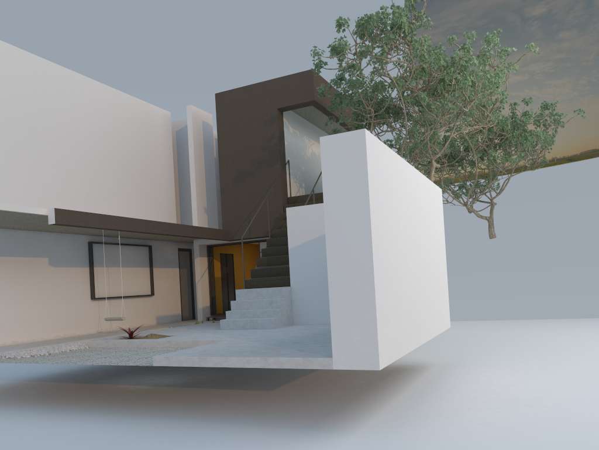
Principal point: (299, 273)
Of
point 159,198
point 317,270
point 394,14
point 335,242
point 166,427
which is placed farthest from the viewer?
point 159,198

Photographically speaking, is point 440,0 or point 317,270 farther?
point 440,0

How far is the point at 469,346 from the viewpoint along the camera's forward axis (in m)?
10.9

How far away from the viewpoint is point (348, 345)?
202 inches

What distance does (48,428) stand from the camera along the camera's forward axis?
6.09 meters

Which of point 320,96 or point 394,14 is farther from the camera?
point 320,96

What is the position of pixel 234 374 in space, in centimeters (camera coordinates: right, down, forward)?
(-114, 177, 909)

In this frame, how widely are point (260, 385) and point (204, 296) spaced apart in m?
6.32

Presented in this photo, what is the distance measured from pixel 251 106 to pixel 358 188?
334 inches

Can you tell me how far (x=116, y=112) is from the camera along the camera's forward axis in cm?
1248

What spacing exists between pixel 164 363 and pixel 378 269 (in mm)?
2816

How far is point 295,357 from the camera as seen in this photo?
5395 millimetres

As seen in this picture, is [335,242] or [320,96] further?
[320,96]

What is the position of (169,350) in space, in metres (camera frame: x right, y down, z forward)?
(-1.97, 1.15, 7.80)

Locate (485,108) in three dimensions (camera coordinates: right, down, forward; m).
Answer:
(4.28, -3.79, 11.87)

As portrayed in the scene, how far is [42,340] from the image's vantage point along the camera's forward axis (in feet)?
33.8

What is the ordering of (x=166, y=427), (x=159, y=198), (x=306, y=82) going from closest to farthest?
(x=166, y=427) → (x=306, y=82) → (x=159, y=198)

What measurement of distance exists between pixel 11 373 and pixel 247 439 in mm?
7966

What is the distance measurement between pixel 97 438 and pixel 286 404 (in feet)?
7.46

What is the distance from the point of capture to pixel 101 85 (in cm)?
1211

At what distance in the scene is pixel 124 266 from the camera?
12.4 metres

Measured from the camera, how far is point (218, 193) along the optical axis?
53.4 ft

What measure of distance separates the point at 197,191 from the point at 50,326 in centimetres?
526
